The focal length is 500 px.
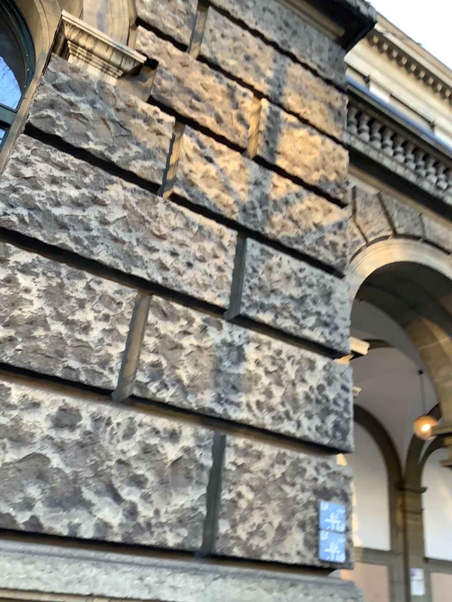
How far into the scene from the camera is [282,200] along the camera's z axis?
2846 millimetres

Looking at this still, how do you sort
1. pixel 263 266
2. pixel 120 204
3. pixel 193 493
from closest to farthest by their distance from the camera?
pixel 193 493 < pixel 120 204 < pixel 263 266

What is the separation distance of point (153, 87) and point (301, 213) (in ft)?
3.49

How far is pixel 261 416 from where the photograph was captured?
223 centimetres

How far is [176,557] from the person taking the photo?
1813 mm

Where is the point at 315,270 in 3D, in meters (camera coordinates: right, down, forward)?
(0.50, -0.13, 2.77)

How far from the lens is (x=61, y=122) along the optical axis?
7.21ft

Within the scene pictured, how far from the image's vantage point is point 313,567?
2100 mm

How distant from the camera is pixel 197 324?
2240mm

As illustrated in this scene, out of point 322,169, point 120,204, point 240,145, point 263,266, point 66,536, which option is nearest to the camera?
point 66,536

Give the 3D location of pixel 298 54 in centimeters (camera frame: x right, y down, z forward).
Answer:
(52, -170, 352)

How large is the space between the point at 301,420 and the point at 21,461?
48.7 inches

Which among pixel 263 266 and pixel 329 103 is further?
pixel 329 103

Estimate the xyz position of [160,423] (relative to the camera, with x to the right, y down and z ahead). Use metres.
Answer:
(-0.26, 0.51, 1.97)

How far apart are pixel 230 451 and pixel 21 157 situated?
1.49 metres

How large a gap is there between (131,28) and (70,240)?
1410 millimetres

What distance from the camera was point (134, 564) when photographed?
1.70 m

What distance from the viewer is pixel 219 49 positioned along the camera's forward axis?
120 inches

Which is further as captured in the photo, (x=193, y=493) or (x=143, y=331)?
(x=143, y=331)

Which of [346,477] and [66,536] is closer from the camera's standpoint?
[66,536]

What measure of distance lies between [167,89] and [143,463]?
191 centimetres

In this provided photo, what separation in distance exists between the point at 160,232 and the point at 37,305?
2.22 ft

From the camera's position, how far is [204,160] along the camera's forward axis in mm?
2645
